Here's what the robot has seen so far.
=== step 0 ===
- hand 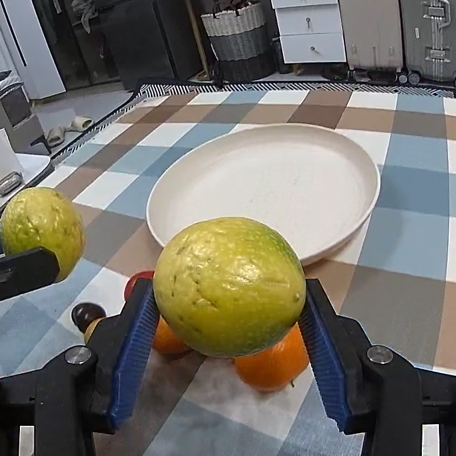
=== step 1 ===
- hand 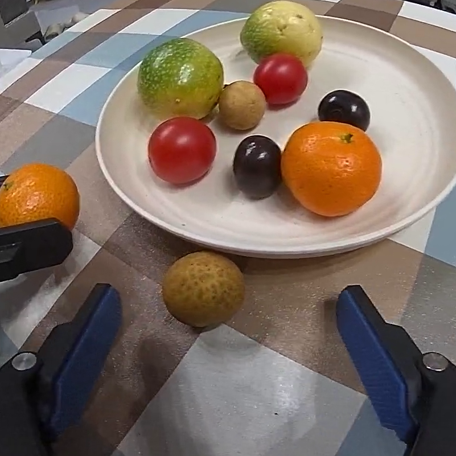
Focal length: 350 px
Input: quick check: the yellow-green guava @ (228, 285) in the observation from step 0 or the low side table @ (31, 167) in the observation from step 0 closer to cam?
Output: That would be the yellow-green guava.
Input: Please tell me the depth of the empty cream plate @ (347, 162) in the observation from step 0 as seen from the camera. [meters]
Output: 0.323 m or so.
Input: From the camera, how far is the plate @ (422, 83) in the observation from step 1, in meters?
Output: Around 0.187 m.
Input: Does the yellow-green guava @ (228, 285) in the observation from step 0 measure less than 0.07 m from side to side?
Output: Yes.
